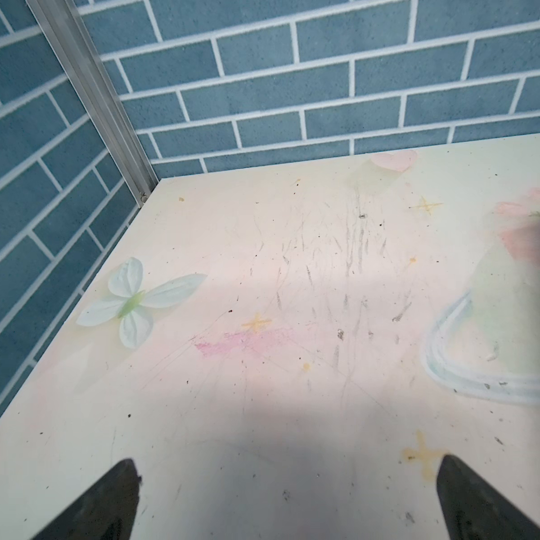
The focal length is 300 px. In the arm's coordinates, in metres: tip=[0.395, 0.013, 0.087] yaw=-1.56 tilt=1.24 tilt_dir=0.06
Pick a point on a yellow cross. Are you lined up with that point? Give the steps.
Yellow cross: pixel (424, 452)
Going straight down, the gripper lands at: (304, 524)
Error right in the image ~ 0.067 m
Error up in the image ~ 0.027 m
Image right, in the arm's axes = (cos(yaw), sin(yaw)) = (cos(-1.56), sin(-1.56)) = (0.011, -1.000)
Image up, in the arm's axes = (-sin(yaw), cos(yaw)) = (1.000, 0.011)
Move = error right * image right + error up * image up = 0.067 * (0.011, -1.000) + 0.027 * (1.000, 0.011) = (0.028, -0.067) m
Goal = tip + move = (0.395, 0.013) + (0.028, -0.067) = (0.423, -0.054) m
Length of the move = sqrt(0.028**2 + (-0.067)**2) = 0.073 m
Lined up (within 0.02 m)? 0.073 >= 0.02, so no
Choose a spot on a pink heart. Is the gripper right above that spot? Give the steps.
Pink heart: pixel (400, 160)
Going straight down, the gripper lands at: (304, 524)
Error right in the image ~ 0.136 m
Error up in the image ~ 0.329 m
Image right, in the arm's axes = (cos(yaw), sin(yaw)) = (cos(-1.56), sin(-1.56)) = (0.011, -1.000)
Image up, in the arm's axes = (-sin(yaw), cos(yaw)) = (1.000, 0.011)
Move = error right * image right + error up * image up = 0.136 * (0.011, -1.000) + 0.329 * (1.000, 0.011) = (0.330, -0.132) m
Goal = tip + move = (0.395, 0.013) + (0.330, -0.132) = (0.725, -0.119) m
Length of the move = sqrt(0.330**2 + (-0.132)**2) = 0.355 m
Lined up (within 0.02 m)? 0.355 >= 0.02, so no
